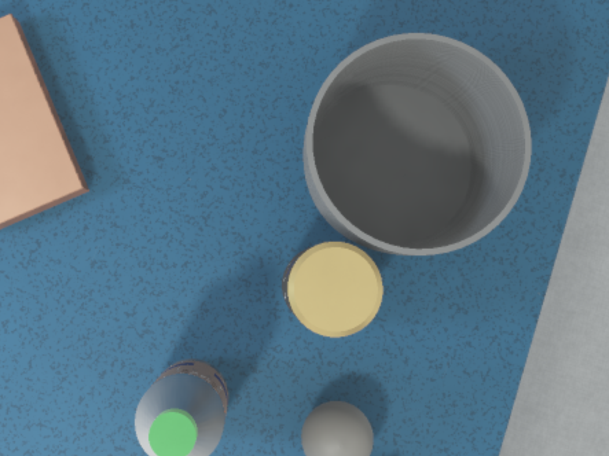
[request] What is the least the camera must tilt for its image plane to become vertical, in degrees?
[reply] ~85°
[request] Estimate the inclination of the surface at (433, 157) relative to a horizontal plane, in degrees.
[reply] ~0°
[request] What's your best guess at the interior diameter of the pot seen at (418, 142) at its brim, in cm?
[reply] ~15 centimetres
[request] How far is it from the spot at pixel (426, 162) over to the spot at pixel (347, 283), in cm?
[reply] ~18 centimetres
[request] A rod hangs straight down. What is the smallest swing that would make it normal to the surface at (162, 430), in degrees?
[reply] ~0°
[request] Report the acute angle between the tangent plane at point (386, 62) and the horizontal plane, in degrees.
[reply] ~87°
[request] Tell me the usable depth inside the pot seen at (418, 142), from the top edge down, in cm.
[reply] ~12 centimetres
